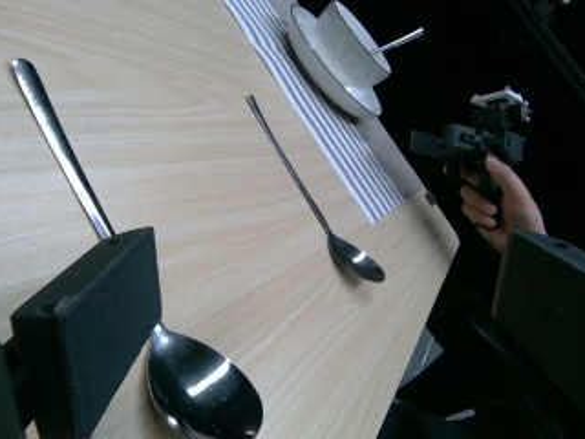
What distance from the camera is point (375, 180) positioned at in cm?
46.8

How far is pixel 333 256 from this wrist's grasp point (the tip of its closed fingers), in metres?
0.18

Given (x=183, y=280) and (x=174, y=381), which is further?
(x=183, y=280)

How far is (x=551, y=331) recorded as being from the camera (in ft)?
0.27

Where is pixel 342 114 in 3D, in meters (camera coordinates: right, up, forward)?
(0.065, 0.135, 0.510)

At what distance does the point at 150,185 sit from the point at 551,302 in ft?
0.57

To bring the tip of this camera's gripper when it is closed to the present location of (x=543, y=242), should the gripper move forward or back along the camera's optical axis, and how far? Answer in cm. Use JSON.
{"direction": "back", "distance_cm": 2.9}

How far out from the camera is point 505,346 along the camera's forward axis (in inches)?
19.29

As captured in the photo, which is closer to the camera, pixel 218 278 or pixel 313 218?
pixel 218 278

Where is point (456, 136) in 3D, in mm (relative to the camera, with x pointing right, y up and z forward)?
(175, 89, 422)

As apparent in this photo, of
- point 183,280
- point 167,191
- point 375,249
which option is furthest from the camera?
point 375,249

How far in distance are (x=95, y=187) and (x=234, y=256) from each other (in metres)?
0.08

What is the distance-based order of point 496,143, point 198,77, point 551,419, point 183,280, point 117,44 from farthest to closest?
point 551,419 → point 496,143 → point 198,77 → point 117,44 → point 183,280

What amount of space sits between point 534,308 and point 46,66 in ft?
0.72

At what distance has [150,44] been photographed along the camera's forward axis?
0.874ft

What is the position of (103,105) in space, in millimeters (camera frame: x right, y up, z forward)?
(-97, 59, 203)

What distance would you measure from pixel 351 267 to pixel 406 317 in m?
0.08

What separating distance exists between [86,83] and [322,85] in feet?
1.02

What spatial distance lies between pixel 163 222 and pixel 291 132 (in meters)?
0.20

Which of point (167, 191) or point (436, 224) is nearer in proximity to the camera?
point (167, 191)

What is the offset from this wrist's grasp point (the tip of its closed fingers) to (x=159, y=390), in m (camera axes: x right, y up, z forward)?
(-0.056, -0.052, 0.024)

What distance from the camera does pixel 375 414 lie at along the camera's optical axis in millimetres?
228

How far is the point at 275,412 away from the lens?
178 mm

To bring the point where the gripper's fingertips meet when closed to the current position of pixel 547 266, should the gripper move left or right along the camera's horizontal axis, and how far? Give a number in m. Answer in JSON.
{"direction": "right", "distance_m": 0.043}

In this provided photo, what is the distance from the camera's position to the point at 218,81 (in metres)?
0.31

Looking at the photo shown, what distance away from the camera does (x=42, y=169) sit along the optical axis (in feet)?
0.52

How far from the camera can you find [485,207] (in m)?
0.48
